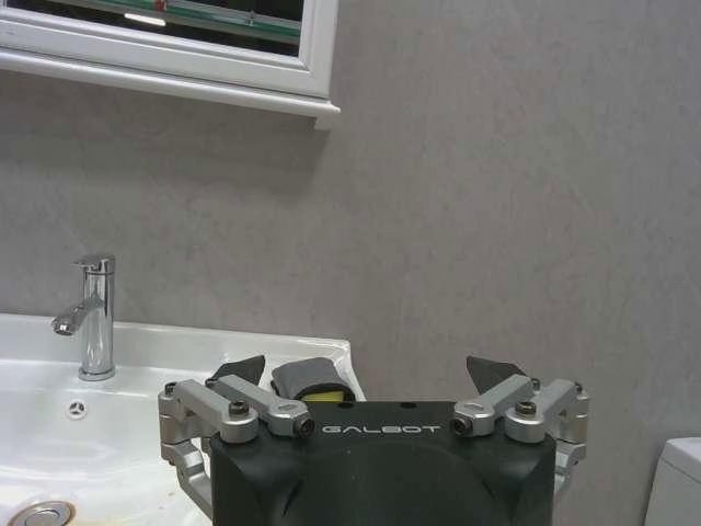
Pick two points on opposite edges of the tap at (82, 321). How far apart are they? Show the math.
True size ≈ 19.4 cm
Opposite edges: (82, 379), (84, 256)
Size in pixels = √((84 - 82)² + (379 - 256)²) = 123 px
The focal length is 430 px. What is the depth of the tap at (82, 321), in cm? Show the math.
Depth = focal length · true size / size in pixels = 430 · 19.4 / 123 = 67.8 cm
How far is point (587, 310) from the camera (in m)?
0.84
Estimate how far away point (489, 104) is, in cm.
76.7
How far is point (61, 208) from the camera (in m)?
0.70
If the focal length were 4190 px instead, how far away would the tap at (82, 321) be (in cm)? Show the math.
Depth = focal length · true size / size in pixels = 4190 · 19.4 / 123 = 660.9 cm
